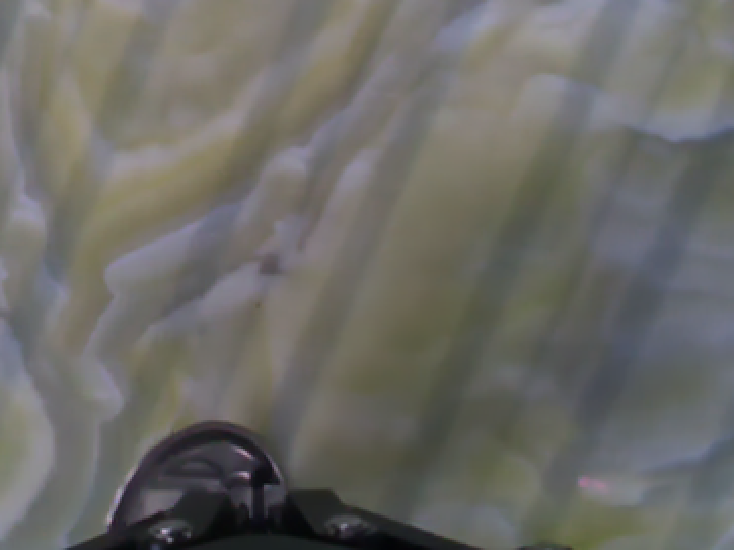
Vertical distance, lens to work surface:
26.2 cm.
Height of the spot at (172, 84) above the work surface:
0.0 cm.
